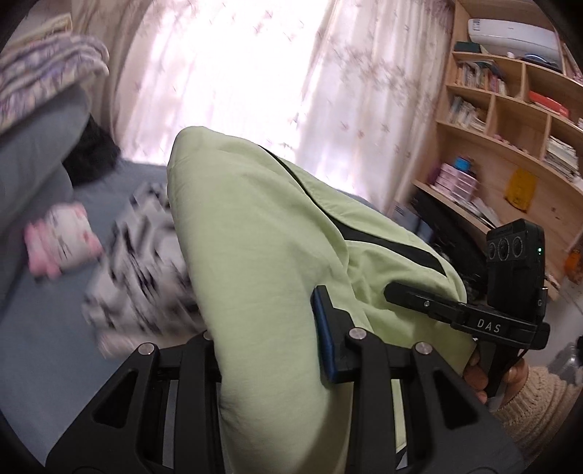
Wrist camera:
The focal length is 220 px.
### is the spot at pixel (286, 354) nearer to camera compared to the spot at pixel (252, 79)
(Y/N)
Y

### Where in the image can you see a large garment?
(255, 255)

### the depth at the spot at pixel (376, 185)?
154.5 cm

